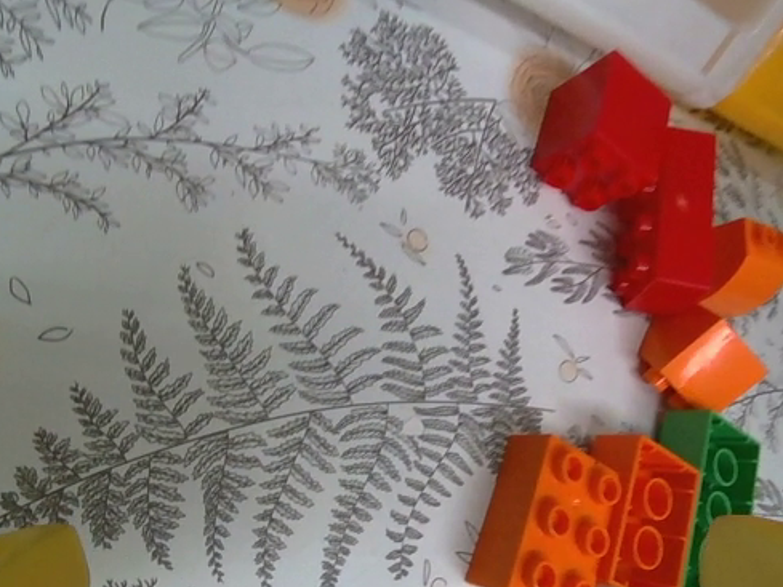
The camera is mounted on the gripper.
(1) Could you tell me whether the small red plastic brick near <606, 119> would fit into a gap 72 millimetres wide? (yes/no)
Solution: yes
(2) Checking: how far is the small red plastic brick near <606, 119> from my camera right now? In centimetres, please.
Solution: It's 20.6 centimetres away.
